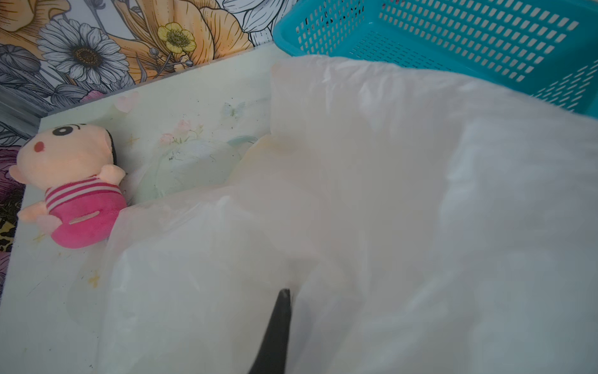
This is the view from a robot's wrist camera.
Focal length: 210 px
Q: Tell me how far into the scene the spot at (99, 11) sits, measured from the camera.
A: 334 millimeters.
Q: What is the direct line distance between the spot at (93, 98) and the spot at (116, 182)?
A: 290 millimeters.
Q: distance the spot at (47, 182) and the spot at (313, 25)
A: 440 millimeters.
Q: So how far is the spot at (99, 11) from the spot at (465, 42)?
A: 606 millimeters.
